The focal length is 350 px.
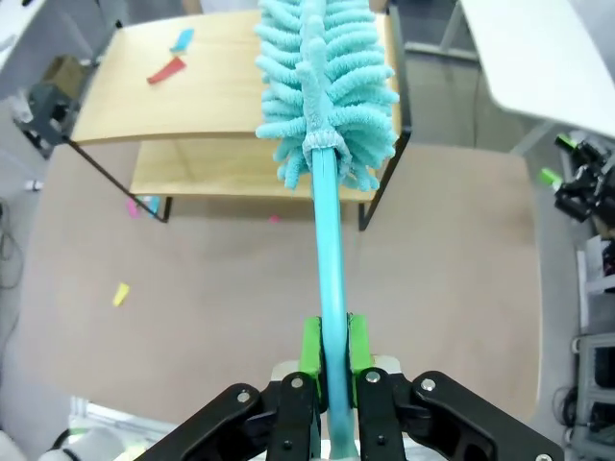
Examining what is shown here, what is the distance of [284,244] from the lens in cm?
66.4

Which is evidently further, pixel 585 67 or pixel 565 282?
pixel 565 282

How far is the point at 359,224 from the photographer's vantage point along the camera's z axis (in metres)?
0.669

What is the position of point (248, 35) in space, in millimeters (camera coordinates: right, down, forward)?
(-80, -251, 381)

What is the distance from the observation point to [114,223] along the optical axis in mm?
676

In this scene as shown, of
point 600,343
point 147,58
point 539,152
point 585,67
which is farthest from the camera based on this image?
point 539,152

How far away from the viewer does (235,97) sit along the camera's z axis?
0.354 m

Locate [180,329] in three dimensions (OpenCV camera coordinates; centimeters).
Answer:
(-25.3, 17.9, 62.0)

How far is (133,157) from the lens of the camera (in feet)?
2.356

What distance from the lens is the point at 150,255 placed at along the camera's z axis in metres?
0.658

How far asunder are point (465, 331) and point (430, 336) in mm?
76

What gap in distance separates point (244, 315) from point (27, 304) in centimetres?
55.7

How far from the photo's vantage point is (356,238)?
0.667 metres

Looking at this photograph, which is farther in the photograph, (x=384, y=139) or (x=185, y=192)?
(x=185, y=192)

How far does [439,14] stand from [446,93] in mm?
718

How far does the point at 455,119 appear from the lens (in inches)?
65.14

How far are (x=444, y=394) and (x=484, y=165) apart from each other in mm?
739

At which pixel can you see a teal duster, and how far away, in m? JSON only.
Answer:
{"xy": [327, 86], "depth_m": 0.129}
